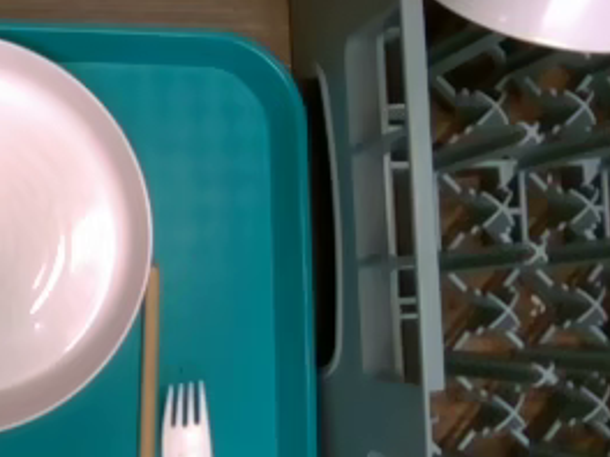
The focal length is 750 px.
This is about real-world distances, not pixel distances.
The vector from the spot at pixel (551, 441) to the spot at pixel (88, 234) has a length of 10.7 inches.
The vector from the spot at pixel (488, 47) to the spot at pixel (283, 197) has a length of 4.6 inches.
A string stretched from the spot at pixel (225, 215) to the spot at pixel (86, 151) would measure 3.1 inches.
